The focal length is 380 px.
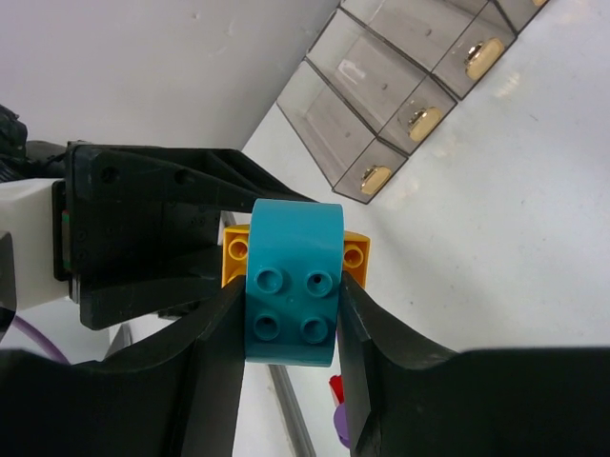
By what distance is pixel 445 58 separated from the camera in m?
0.36

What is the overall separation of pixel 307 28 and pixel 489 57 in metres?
0.45

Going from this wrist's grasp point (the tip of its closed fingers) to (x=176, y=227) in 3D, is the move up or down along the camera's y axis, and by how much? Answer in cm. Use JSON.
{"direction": "up", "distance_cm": 2.2}

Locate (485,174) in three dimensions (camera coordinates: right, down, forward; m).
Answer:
(0.176, -0.056, 0.368)

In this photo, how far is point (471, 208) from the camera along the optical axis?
14.67 inches

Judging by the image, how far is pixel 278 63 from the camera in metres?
0.74

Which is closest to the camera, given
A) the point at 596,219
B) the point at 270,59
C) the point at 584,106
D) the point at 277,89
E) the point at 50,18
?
the point at 596,219

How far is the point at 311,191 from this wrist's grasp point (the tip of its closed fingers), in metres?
0.42

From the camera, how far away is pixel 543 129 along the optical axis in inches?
13.24

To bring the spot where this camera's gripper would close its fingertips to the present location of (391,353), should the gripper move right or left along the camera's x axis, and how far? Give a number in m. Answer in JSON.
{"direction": "right", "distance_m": 0.021}

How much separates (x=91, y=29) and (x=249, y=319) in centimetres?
64.0

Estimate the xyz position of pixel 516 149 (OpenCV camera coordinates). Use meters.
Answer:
(0.197, -0.077, 0.351)

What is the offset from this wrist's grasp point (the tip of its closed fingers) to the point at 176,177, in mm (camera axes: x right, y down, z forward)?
(-54, -44, 23)

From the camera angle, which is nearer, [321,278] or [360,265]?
[321,278]

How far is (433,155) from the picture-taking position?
41.7 centimetres

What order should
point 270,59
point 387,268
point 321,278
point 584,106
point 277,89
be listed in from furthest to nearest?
1. point 277,89
2. point 270,59
3. point 387,268
4. point 584,106
5. point 321,278

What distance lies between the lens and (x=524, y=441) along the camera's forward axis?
2.9cm

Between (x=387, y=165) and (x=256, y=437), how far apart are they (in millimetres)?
417

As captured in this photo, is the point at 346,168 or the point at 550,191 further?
the point at 346,168

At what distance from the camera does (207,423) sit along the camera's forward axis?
0.08 meters

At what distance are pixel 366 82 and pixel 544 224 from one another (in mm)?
308

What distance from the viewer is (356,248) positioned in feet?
0.50

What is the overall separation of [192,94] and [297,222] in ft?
2.19

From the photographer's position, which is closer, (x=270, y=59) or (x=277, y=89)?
(x=270, y=59)

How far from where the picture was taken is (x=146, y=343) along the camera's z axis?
0.267ft

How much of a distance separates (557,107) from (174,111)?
0.63 meters

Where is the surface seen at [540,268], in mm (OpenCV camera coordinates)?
(198, 31, 316)
